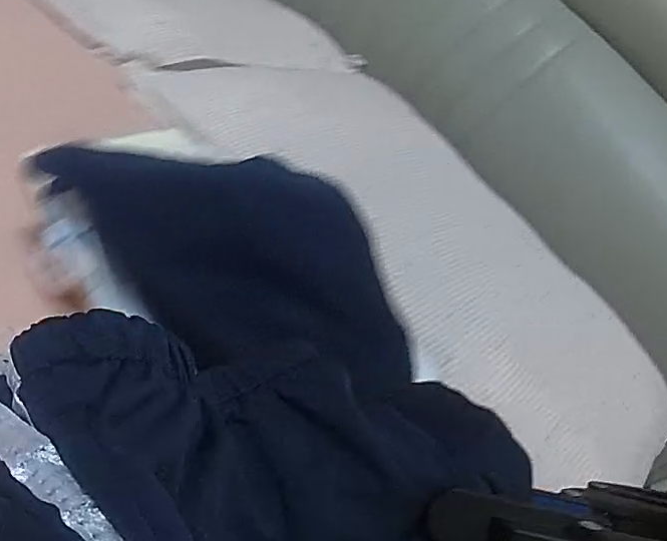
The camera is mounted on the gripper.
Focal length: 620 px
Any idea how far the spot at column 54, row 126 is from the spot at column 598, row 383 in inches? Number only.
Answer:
24.1
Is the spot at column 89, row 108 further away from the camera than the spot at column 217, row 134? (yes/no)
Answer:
no
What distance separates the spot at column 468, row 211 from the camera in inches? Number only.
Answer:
30.1
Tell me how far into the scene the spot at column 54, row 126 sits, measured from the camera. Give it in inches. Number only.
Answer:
18.9
